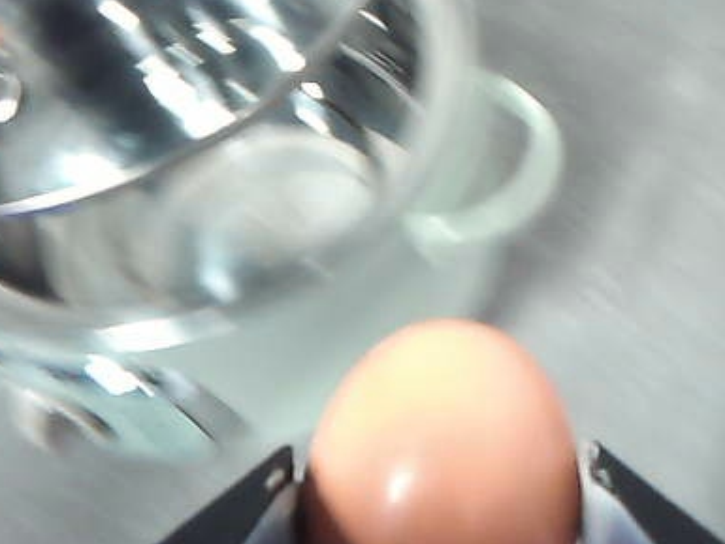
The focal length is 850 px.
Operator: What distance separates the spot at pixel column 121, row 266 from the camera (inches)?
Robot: 16.5 in
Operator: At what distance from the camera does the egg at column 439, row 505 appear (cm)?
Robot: 10.8 cm
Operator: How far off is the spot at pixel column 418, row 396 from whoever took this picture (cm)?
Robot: 11.7 cm
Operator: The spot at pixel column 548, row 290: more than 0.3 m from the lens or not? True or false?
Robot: true
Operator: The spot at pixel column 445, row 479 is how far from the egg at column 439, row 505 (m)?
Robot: 0.003 m
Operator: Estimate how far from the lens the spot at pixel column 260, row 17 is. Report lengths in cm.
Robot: 41.6 cm
